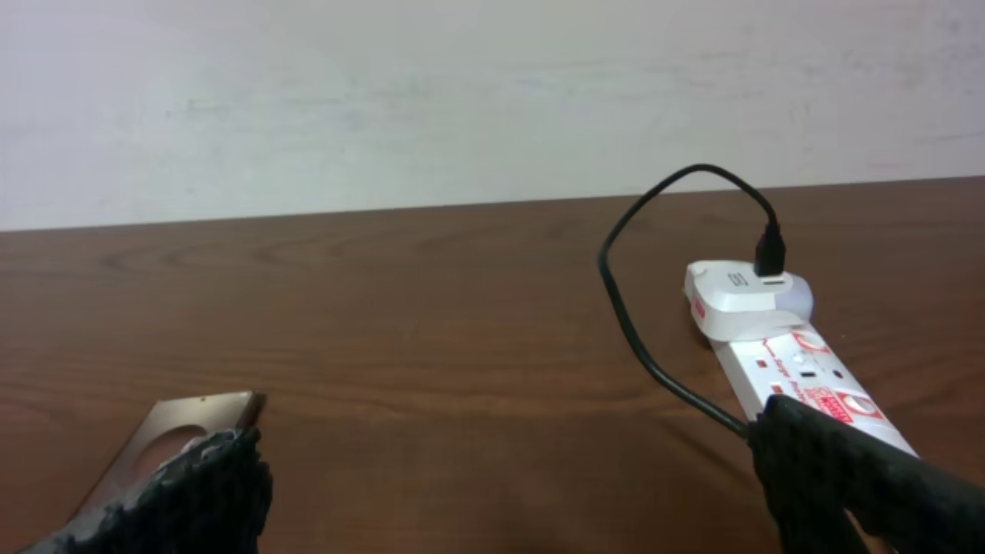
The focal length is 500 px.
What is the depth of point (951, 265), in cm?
41.6
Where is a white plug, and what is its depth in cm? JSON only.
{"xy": [747, 307], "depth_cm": 31.2}
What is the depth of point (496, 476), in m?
0.281
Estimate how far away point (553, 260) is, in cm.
47.9
